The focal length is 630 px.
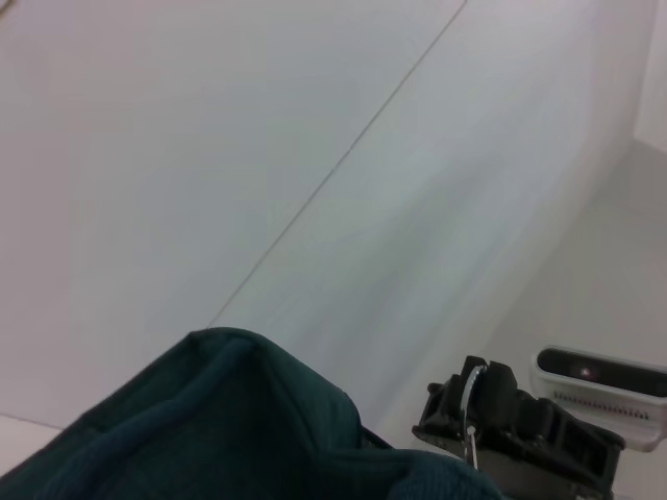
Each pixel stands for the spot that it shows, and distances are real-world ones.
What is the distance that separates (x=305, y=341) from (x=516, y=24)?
50.1 cm

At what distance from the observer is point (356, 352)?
1.011m

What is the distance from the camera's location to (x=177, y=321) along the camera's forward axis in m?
0.636

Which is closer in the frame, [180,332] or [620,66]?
[180,332]

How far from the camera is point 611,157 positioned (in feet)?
5.105

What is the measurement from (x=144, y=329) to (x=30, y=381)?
4.23 inches

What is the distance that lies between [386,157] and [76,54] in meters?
0.421

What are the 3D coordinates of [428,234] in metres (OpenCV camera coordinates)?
(0.158, -0.028, 0.982)

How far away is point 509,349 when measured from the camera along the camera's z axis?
1.650m

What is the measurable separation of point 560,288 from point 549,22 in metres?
0.916

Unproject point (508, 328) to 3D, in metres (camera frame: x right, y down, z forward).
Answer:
(0.474, 0.199, 1.665)

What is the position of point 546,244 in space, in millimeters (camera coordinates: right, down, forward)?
(528, -20, 1533)

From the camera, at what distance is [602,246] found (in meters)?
1.667

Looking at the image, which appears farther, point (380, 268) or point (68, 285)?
point (380, 268)

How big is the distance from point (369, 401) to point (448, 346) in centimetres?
28.2

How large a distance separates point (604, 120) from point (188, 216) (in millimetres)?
1089

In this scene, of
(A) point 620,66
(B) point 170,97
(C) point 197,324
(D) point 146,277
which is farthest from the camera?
(A) point 620,66

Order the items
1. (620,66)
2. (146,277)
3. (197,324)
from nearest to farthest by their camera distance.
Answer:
(146,277) → (197,324) → (620,66)

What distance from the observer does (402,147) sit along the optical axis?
78.4 centimetres

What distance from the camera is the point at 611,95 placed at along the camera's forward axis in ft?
4.244

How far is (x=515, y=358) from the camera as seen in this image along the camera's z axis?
1.639 meters

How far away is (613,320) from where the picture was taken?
161.5cm

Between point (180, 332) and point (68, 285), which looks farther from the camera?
point (180, 332)
